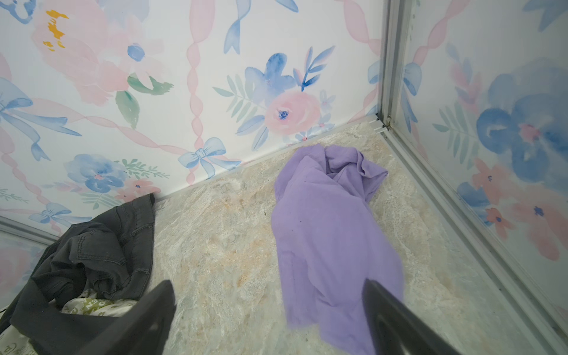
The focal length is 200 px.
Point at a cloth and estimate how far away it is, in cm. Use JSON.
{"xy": [334, 249], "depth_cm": 31.3}
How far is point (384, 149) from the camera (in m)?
0.449
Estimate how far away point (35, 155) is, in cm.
50.2
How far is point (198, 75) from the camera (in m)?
0.425
